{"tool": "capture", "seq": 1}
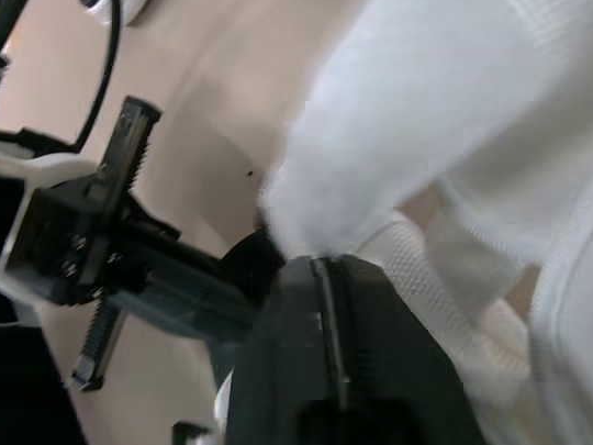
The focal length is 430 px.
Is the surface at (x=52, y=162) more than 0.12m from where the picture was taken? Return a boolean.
True
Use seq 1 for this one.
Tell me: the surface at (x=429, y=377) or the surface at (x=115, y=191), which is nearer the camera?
The surface at (x=429, y=377).
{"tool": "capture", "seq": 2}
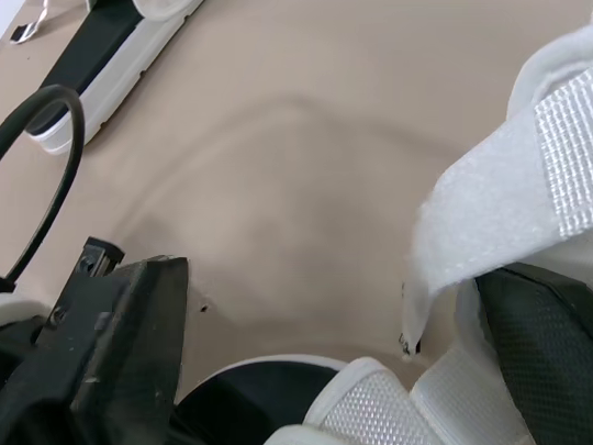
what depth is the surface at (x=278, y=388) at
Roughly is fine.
Roughly 0.14m.
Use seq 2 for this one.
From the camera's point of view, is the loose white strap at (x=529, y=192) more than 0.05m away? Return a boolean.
True
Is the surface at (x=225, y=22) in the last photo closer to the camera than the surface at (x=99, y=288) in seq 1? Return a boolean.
False
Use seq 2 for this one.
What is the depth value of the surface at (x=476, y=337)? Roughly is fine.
Roughly 0.09m.
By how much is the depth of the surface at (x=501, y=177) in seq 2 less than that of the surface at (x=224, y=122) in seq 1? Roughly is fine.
0.15m.
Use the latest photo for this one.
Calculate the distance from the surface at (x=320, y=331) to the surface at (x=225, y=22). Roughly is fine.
Roughly 0.23m.
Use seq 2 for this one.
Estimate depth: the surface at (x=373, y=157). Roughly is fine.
Roughly 0.19m.
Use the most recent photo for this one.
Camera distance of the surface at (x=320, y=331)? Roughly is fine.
Roughly 0.16m.
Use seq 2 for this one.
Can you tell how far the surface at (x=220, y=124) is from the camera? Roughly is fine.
Roughly 0.25m.
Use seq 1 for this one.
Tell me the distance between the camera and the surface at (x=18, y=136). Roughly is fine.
Roughly 0.19m.
